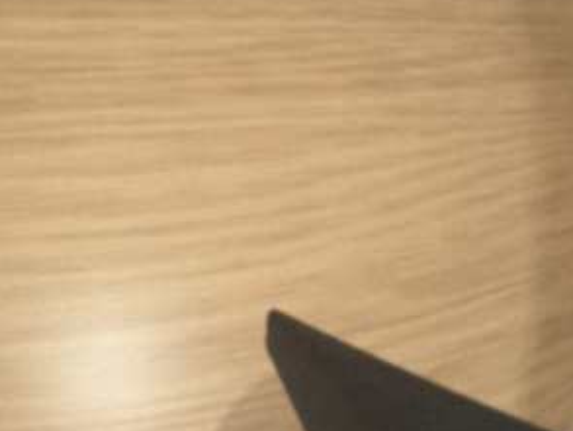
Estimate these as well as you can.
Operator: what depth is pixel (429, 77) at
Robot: approx. 15.9 inches
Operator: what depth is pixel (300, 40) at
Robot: approx. 14.2 inches
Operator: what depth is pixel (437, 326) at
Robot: approx. 14.5 inches
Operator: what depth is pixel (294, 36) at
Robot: approx. 14.1 inches
